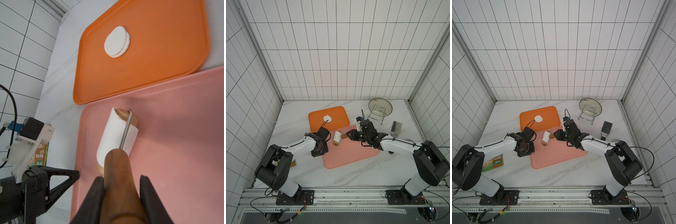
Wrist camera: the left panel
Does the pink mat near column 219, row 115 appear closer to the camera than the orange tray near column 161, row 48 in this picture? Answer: Yes.
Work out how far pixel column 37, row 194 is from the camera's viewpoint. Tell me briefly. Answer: Close to 19.1 cm.
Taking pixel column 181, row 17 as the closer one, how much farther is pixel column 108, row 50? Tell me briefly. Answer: Close to 9.2 cm.
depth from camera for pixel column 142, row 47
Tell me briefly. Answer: About 22.9 cm.
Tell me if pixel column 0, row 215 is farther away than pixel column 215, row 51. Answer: Yes.
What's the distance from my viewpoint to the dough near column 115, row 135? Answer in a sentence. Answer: It's about 17.6 cm away.
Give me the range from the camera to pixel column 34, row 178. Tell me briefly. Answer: Maybe 19.1 cm.
